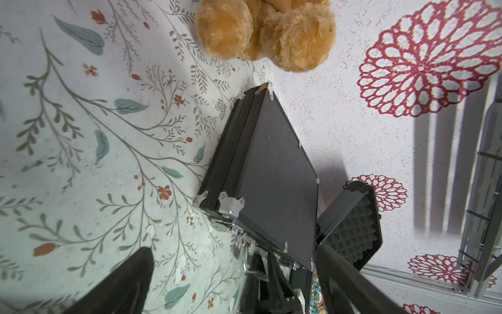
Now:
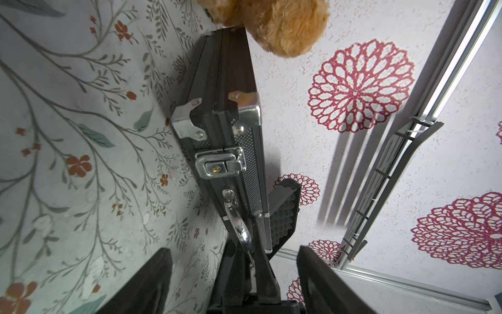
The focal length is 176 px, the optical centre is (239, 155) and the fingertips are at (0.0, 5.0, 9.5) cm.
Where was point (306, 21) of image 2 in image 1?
[313, 39]
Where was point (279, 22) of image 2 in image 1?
[289, 48]
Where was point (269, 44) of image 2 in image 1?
[287, 67]
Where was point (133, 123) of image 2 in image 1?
[193, 158]
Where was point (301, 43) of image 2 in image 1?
[314, 57]
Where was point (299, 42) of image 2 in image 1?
[311, 57]
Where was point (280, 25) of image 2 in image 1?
[290, 50]
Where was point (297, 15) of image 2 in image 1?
[303, 38]
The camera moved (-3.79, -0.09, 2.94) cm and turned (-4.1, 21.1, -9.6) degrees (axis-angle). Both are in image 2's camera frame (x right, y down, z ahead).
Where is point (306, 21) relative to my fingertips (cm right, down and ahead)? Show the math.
Match in image 1: (313, 39)
Lens distortion: small
With the camera's turn undone = (313, 39) rotated by (4.1, -21.1, 9.6) degrees = (264, 41)
Disparity in x = 264 - 306 = -42 px
Pixels from centre = 264 - 239 = 25 px
Depth = (focal length · move right - pixels from centre · move ahead) / disparity = (176 · (-3.79) - 25 · 2.94) / (-42) = (-667.04 - 73.5) / (-42) = -740.54 / (-42) = 17.6 cm
Right of the camera ≈ 6.8 cm
Down from the camera ≈ -12.6 cm
From the fingertips = (right, down, depth) - fingertips = (6.8, -12.6, 17.6) - (0.0, 5.0, 9.5) = (6.8, -17.6, 8.1) cm
Between the fingers? no
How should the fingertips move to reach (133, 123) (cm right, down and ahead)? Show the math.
Match in image 1: (193, 158)
Lens distortion: small
With the camera's turn undone = (193, 158) rotated by (4.1, -21.1, 9.6) degrees = (114, 129)
Disparity in x = 114 - 133 = -19 px
Pixels from centre = 114 - 239 = -125 px
Depth = (focal length · move right - pixels from centre · move ahead) / disparity = (176 · (-3.79) - (-125) · 2.94) / (-19) = (-667.04 - (-367.5)) / (-19) = -299.54 / (-19) = 15.8 cm
Right of the camera ≈ -9.4 cm
Down from the camera ≈ -2.7 cm
From the fingertips = (right, down, depth) - fingertips = (-9.4, -2.7, 15.8) - (0.0, 5.0, 9.5) = (-9.4, -7.7, 6.3) cm
Between the fingers? no
